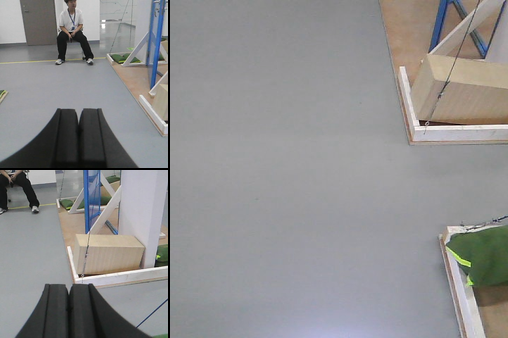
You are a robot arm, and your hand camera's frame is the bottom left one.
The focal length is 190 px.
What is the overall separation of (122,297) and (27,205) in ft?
8.987

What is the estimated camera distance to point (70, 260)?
1664mm

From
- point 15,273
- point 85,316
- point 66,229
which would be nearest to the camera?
point 85,316

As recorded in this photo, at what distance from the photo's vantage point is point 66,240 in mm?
2199

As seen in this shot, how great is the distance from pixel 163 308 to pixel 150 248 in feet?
1.413

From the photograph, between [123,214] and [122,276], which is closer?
[122,276]

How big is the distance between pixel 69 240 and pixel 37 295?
0.888 m

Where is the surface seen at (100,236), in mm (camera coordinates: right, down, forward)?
(136, -140, 1559)

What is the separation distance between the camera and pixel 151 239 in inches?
57.02

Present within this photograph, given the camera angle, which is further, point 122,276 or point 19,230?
point 19,230

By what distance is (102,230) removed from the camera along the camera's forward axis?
2358mm

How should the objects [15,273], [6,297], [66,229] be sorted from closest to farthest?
[6,297]
[15,273]
[66,229]

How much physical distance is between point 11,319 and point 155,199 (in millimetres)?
1231

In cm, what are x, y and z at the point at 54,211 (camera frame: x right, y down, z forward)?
(-48.9, -71.2, 314.6)

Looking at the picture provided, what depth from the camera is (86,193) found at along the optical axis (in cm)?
189.5

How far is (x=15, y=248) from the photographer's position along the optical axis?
2102 mm

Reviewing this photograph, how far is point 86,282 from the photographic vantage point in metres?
1.452

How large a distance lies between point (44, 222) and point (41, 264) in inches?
42.88

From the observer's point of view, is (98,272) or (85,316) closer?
(85,316)

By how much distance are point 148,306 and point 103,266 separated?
40.7cm

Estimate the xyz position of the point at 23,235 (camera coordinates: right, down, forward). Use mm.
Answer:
(-765, -229, 2372)

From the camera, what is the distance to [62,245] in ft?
6.925

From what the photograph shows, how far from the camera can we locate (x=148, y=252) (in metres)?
1.498
